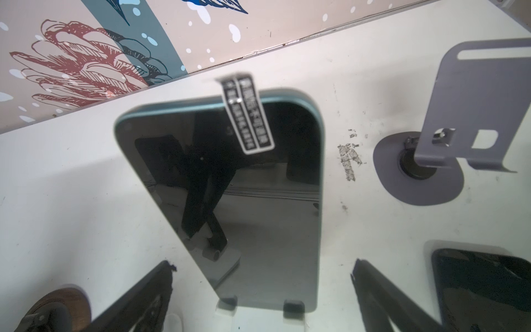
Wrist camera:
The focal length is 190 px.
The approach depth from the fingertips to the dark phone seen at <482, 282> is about 32 millimetres.
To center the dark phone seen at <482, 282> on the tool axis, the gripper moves 181 millimetres to the right and 64 millimetres down.
